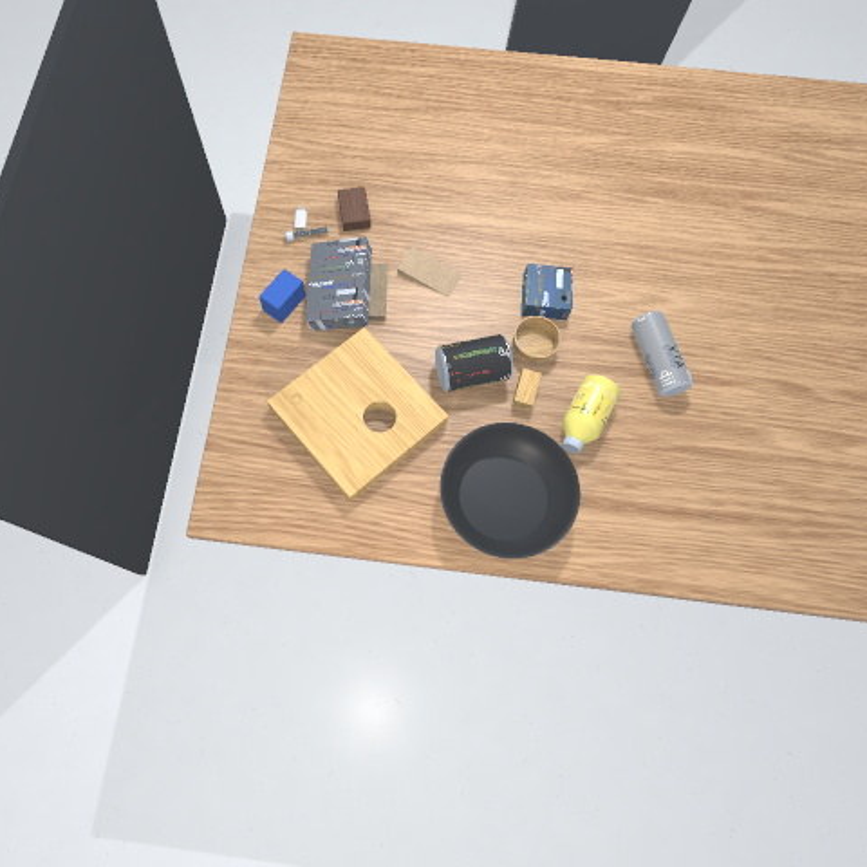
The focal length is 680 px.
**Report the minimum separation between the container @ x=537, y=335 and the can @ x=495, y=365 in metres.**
0.022

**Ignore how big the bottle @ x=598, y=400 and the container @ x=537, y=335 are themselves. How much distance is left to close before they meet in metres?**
0.062

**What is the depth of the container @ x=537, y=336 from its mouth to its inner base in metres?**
0.031

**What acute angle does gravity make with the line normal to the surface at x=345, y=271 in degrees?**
15

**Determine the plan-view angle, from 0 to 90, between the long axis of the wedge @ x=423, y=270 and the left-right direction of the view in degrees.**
27

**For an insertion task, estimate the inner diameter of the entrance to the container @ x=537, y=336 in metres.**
0.071

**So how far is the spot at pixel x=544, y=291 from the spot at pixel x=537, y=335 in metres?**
0.072

